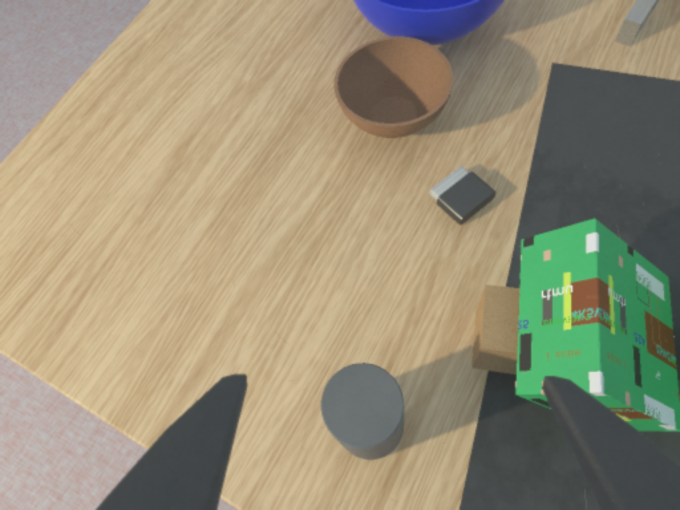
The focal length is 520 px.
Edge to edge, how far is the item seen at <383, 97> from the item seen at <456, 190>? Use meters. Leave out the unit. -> 0.041
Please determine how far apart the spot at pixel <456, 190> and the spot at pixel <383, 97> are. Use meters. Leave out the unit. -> 0.116
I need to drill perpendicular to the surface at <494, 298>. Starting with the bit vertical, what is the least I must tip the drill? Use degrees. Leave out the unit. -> 0
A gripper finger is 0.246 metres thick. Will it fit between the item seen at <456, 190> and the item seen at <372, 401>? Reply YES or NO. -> NO
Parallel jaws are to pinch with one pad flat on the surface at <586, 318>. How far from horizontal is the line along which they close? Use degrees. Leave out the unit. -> 45
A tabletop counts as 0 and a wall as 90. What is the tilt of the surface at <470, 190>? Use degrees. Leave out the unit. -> 0
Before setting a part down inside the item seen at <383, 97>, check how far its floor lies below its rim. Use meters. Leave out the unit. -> 0.041
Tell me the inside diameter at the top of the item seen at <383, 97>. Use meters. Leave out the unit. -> 0.087
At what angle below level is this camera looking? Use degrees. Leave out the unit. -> 63
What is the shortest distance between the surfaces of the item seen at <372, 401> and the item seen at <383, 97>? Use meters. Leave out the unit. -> 0.185
